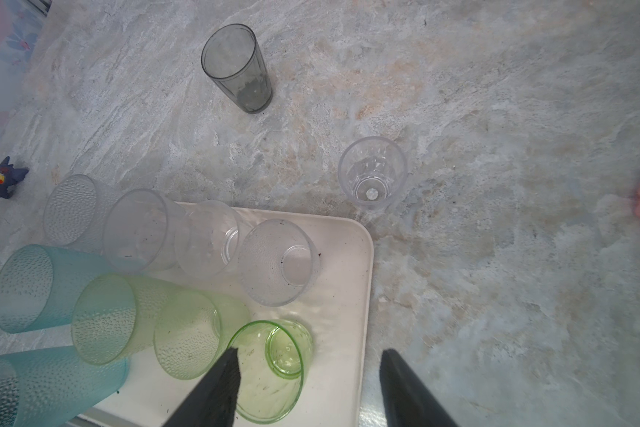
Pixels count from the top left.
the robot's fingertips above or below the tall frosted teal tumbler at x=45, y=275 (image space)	below
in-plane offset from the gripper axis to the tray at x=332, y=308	right 3 cm and down 12 cm
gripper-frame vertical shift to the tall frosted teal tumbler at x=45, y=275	down 6 cm
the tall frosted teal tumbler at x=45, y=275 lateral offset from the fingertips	left 25 cm
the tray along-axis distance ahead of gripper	15 cm
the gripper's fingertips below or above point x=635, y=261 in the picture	below
